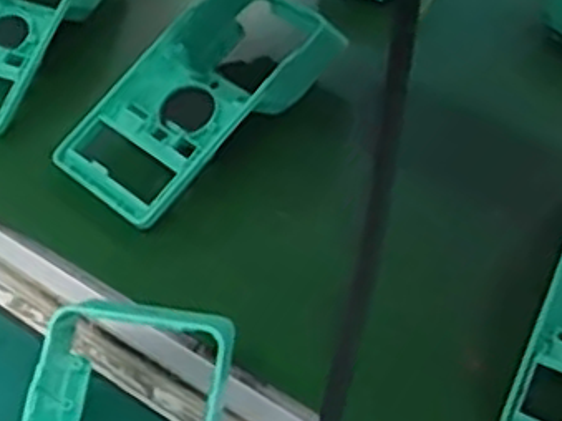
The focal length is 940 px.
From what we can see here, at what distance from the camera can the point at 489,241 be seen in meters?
0.512

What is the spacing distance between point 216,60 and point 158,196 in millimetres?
131

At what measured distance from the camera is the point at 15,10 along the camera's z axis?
2.053ft

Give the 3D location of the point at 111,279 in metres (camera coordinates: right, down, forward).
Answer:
(-0.097, 0.040, 0.534)

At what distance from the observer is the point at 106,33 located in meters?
0.640

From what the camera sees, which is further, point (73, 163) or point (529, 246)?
point (73, 163)

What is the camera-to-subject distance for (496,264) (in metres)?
0.502

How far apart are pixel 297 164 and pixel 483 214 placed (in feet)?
0.362

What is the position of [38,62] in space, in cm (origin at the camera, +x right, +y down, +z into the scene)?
(-15.6, -9.5, 58.7)

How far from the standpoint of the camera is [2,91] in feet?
1.901

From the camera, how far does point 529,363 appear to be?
46.4cm

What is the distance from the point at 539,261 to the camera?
48.8 centimetres

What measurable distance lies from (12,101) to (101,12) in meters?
0.112

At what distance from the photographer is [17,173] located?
0.567 m

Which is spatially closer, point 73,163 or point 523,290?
point 523,290

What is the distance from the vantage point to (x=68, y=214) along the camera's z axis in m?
0.555

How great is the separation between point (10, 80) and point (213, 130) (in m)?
0.141

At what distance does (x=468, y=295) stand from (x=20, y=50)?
0.319 meters

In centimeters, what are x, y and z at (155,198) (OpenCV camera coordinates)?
(-7.2, -0.7, 52.8)

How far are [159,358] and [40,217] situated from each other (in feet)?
0.445
